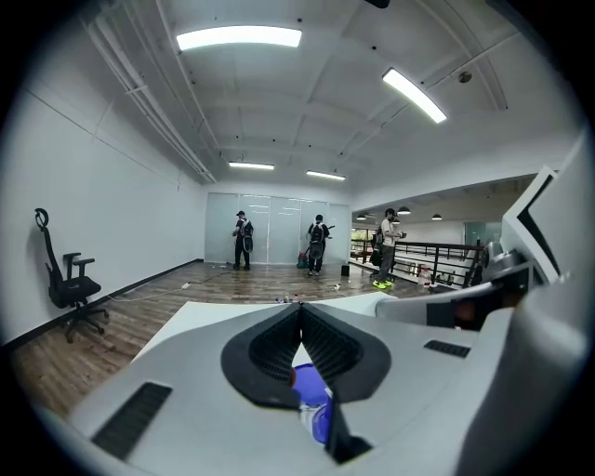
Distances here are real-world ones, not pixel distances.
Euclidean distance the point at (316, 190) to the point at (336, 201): 3 feet
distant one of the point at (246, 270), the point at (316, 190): the point at (316, 190)
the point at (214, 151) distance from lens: 11 feet
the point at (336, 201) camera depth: 17 feet
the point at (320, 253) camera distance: 11 feet
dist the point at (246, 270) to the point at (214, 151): 12 feet
